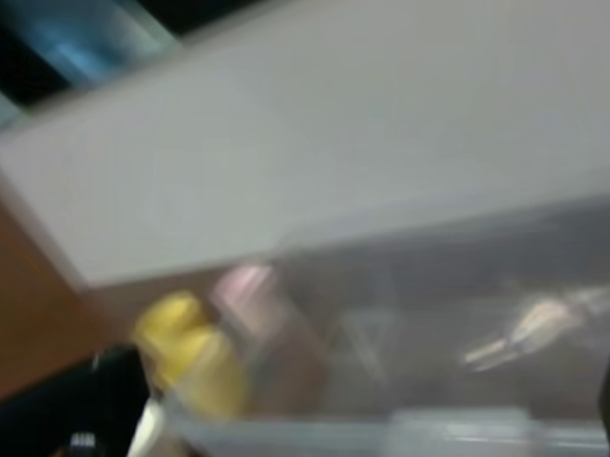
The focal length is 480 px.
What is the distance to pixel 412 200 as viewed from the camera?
70.0 centimetres

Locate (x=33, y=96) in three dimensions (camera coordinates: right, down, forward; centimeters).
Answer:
(-48.6, -24.0, 91.7)

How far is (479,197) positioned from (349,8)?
0.307 m

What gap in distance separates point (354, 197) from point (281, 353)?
1.082 ft

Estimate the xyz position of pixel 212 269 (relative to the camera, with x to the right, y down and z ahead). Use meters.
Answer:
(-0.174, 0.079, 0.953)

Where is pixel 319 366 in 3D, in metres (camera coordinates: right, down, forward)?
(0.017, 0.146, 0.513)

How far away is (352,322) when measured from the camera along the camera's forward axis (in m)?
0.569

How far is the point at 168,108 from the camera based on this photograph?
796 mm

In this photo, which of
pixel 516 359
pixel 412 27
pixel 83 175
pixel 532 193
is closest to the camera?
pixel 516 359

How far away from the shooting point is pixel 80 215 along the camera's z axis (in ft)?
3.508

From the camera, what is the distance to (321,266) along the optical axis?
55.0 centimetres

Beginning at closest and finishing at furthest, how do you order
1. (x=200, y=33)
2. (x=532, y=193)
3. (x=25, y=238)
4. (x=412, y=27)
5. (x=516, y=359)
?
1. (x=516, y=359)
2. (x=412, y=27)
3. (x=532, y=193)
4. (x=200, y=33)
5. (x=25, y=238)

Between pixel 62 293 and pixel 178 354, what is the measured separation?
68.4 centimetres

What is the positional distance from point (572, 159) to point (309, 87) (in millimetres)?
363

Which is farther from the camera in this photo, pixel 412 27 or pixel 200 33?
pixel 200 33

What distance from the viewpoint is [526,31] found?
0.500m

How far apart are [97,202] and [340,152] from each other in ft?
1.855

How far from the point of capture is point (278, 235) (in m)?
0.863

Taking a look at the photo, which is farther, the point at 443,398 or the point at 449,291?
the point at 449,291

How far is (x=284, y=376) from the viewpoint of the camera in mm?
477

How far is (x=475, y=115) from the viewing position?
0.581 metres

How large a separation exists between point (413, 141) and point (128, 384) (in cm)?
59.7
